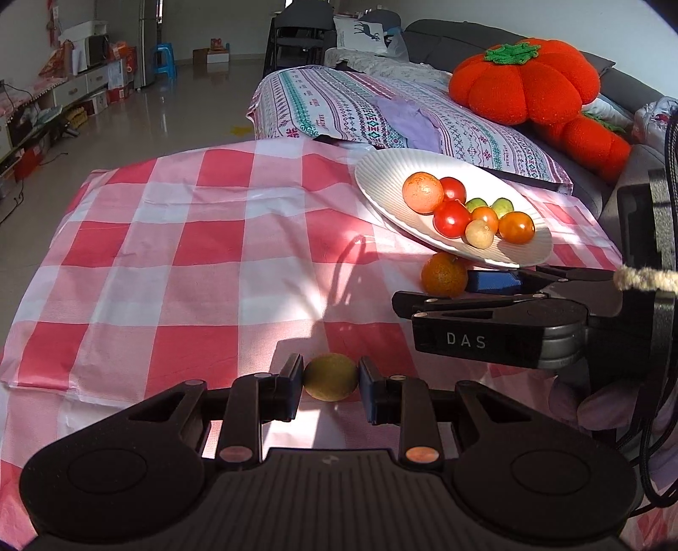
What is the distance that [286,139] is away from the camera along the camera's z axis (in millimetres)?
346

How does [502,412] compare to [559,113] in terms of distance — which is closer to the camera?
[502,412]

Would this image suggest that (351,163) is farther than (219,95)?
No

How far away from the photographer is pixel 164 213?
0.258 meters

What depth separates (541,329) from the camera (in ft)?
0.348

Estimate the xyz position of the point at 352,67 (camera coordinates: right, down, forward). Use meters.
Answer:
(0.119, -1.204, 1.395)

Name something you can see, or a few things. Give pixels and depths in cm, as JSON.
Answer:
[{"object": "red-and-white checked tablecloth", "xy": [191, 237], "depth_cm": 24.3}, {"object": "orange knitted pumpkin pillow", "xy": [526, 80], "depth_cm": 41.9}, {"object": "small round yellow-green fruit", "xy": [331, 377], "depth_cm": 14.2}]

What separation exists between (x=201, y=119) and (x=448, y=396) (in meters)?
2.058

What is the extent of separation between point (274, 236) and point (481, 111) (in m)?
0.529

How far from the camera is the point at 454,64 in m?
1.355

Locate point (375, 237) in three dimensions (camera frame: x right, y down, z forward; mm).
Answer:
(37, -44, 259)

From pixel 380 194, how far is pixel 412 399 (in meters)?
0.230

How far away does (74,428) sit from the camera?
120 mm

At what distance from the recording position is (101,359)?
0.156 meters

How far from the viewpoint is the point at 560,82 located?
14.70 inches

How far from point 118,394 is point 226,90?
2784 mm

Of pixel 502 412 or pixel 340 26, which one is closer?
pixel 502 412

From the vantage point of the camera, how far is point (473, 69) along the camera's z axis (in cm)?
51.7
